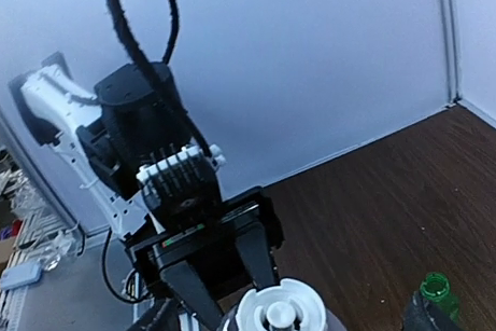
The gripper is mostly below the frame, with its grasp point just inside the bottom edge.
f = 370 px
[INFO] side shift to align with the green bottle (cm; use signs: + is right): +15.8
[INFO] the white cap lateral offset from the fingertips (cm; positive means right): -0.3
[INFO] TCP to the white cap along tool axis (cm): 1.3
[INFO] end effector to the green bottle axial (cm): 18.2
